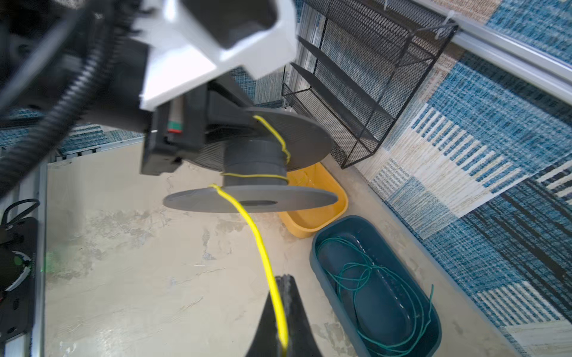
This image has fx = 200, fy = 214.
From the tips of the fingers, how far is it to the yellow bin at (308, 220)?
41.1 cm, roughly.

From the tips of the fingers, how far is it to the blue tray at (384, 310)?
42.8 cm, roughly.

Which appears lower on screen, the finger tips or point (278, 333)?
In the image, point (278, 333) appears lower than the finger tips.

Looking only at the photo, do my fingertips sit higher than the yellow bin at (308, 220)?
No.

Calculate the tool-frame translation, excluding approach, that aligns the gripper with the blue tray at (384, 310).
To line the gripper up with the blue tray at (384, 310) in its own frame, it should move 20.9 cm to the right and 32.4 cm down.

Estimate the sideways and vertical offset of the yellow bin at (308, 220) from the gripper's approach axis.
It's 6.8 cm to the right and 22.7 cm down in the gripper's frame.

